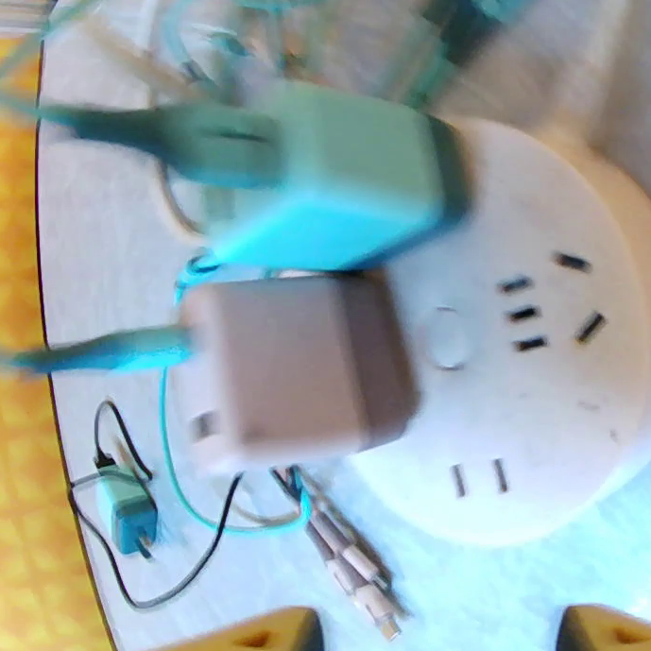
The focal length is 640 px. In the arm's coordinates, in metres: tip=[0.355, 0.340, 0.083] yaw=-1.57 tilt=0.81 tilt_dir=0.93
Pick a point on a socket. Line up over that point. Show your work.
Socket: pixel (546, 316)
Where the gripper would land: (575, 526)
Error right in the image ≈ -0.007 m
Error up in the image ≈ 0.045 m
Image right, in the arm's axes = (cos(yaw), sin(yaw)) = (cos(-1.57), sin(-1.57)) = (0.001, -1.000)
Image up, in the arm's axes = (-sin(yaw), cos(yaw)) = (1.000, 0.001)
Move = error right * image right + error up * image up = -0.007 * (0.001, -1.000) + 0.045 * (1.000, 0.001) = (0.045, 0.007) m
Goal = tip + move = (0.355, 0.340) + (0.045, 0.007) = (0.400, 0.347) m
Distance to move = sqrt(0.045^2 + 0.007^2) = 0.046 m
Lined up to begin with (within 0.02 m)? 0.046 >= 0.02, so no
